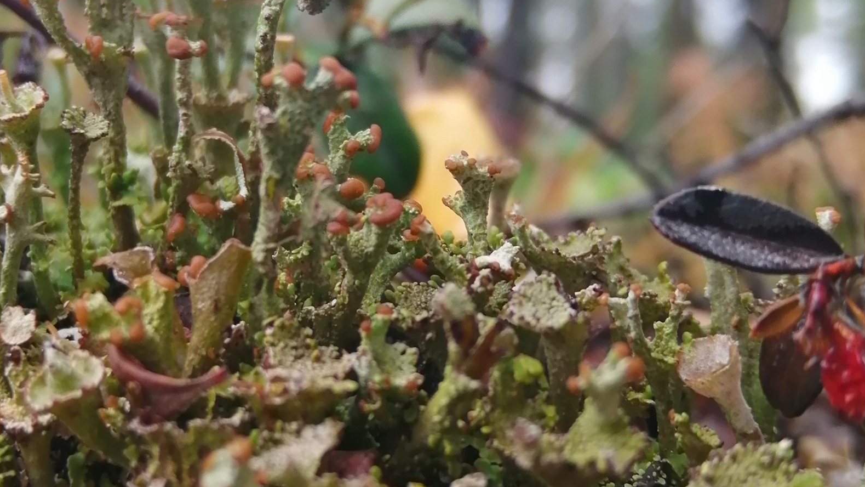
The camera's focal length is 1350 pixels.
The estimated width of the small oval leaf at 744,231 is 0.6 centimetres.
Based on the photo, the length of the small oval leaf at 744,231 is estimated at 1.6 centimetres.
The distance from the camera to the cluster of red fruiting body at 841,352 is 10.8 centimetres.
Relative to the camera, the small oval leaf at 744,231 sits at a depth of 11.3 centimetres.
